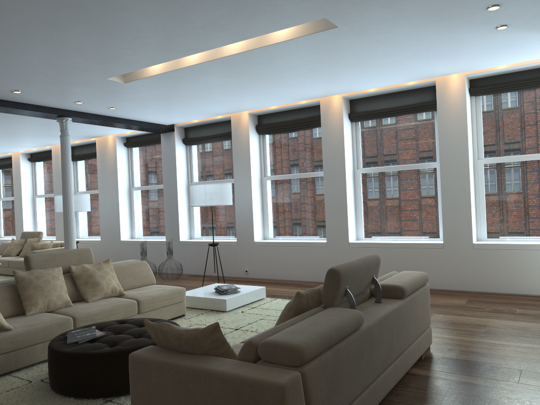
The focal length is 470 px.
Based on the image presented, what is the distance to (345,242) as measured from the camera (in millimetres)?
7496

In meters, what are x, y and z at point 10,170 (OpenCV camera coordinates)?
(-7.49, -0.94, 13.48)

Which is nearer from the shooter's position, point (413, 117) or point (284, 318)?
point (284, 318)

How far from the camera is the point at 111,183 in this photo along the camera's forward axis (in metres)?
10.5

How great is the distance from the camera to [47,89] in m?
6.18

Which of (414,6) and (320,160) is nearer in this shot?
(414,6)

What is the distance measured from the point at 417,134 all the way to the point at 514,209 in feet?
5.76

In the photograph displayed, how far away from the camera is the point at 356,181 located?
772 centimetres

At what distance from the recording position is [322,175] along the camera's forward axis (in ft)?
26.4

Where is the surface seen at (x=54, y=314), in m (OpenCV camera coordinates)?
(-2.11, 1.09, 4.58)

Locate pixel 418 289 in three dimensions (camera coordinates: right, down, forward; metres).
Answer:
(1.25, 0.73, 3.94)

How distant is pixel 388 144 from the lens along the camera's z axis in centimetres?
745

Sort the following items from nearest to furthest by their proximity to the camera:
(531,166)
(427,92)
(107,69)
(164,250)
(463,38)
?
(463,38) < (107,69) < (531,166) < (427,92) < (164,250)

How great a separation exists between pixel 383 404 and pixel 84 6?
12.1 ft

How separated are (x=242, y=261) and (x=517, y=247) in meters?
4.52

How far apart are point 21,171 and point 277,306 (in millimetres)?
9594

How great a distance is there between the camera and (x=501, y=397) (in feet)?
10.3

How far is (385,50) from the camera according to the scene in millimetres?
5190

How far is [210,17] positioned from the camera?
403cm

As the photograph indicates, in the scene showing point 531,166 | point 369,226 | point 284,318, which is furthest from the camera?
point 369,226

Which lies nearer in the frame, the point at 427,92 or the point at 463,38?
the point at 463,38

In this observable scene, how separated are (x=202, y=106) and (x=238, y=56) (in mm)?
2613

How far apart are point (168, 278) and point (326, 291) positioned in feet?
21.3
